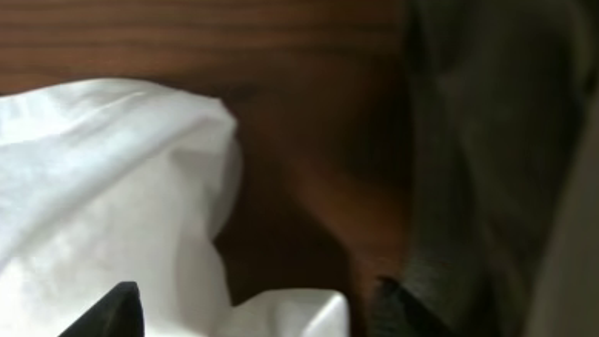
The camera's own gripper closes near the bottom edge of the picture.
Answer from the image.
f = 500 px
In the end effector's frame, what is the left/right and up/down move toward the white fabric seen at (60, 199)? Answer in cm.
Move 7.3 centimetres to the left and 2.8 centimetres down.

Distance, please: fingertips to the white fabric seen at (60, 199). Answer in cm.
Around 11.9 centimetres, I'd say.

